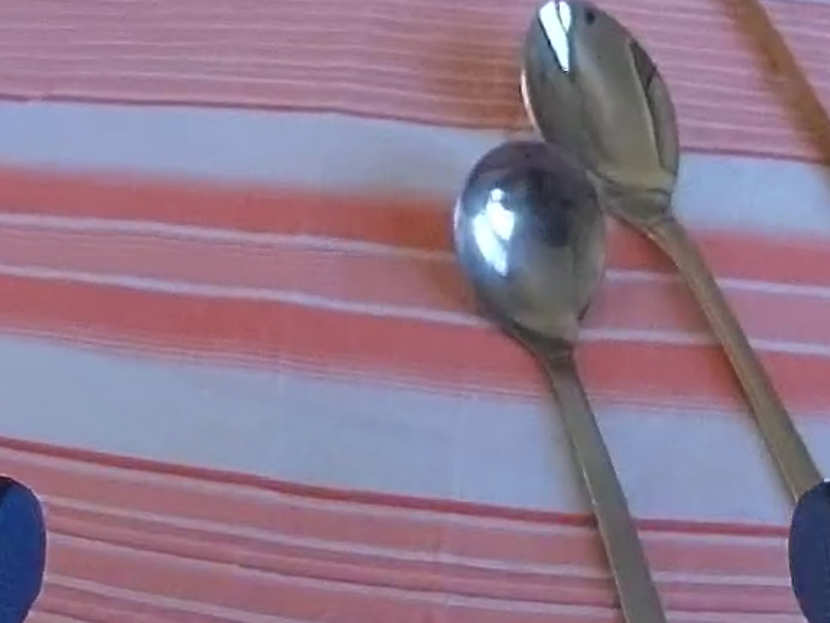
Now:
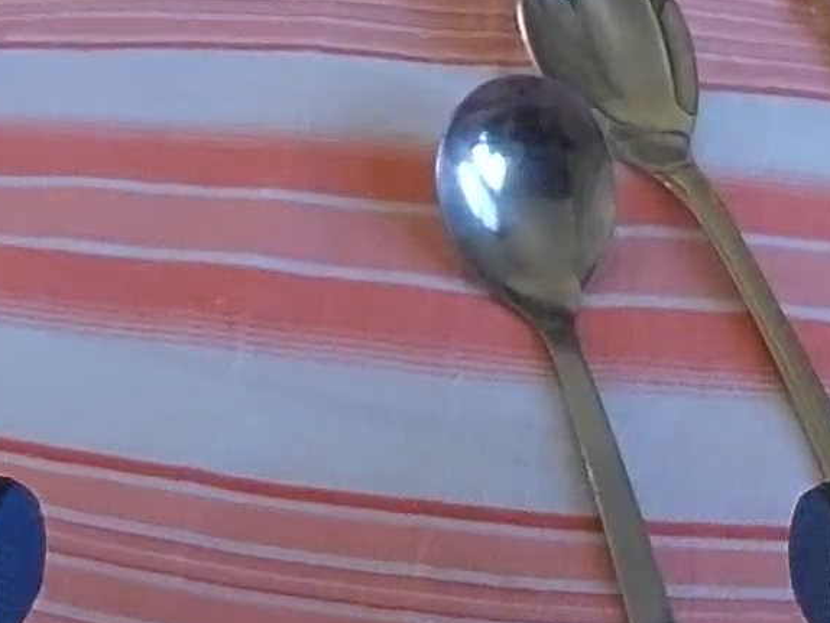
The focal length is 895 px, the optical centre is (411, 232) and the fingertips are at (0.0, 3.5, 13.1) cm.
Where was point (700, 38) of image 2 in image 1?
[681, 106]
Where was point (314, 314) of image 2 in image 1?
[344, 343]
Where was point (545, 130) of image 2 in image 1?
[548, 191]
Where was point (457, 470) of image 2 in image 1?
[472, 476]
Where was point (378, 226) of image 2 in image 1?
[399, 269]
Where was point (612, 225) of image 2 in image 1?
[604, 270]
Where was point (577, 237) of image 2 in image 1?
[574, 280]
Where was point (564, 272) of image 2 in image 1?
[563, 310]
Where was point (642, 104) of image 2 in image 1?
[630, 166]
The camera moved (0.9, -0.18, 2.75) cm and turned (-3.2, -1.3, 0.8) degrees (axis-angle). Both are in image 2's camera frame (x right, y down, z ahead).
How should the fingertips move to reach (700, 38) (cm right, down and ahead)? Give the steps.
Match in image 1: (681, 106)
Lens distortion: too large to triangulate
Estimated depth ~ 21.4 cm
Right of the camera ~ 7.3 cm
Down from the camera ~ -4.9 cm
From the fingertips = (right, down, depth) - fingertips = (7.3, -4.9, 21.4) - (0.0, 3.5, 13.1) = (7.3, -8.4, 8.3) cm
Would the fingertips close on that exact spot? no
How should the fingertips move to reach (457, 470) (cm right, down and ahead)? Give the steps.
Match in image 1: (472, 476)
Lens distortion: small
Corrected for the turn = (472, 476) rotated by (3.2, 1.3, -0.8) degrees = (494, 422)
Disparity in y = 422 - 470 = -48 px
Pixels from centre = 422 - 232 = 190 px
Depth = (focal length * move down - pixels from centre * move ahead) / disparity = (895 * (-0.18) - 190 * 2.75) / (-48) = (-161.1 - 522.5) / (-48) = -683.6 / (-48) = 14.2 cm
Right of the camera = (x - centre x) * depth / focal length = (457 - 411) * 14.2 / 895 = 0.7 cm
Down from the camera = (y - centre y) * depth / focal length = (470 - 232) * 14.2 / 895 = 3.8 cm
From the fingertips = (right, down, depth) - fingertips = (0.7, 3.8, 14.2) - (0.0, 3.5, 13.1) = (0.7, 0.3, 1.1) cm
Would the fingertips close on that exact spot? maybe
